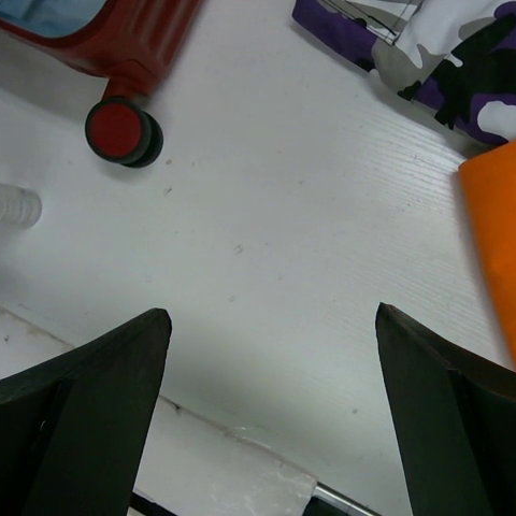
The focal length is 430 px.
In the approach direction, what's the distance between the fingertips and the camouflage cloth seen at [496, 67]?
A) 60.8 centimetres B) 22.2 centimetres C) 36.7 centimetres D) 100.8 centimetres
B)

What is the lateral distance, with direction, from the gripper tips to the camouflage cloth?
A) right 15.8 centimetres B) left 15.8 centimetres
A)

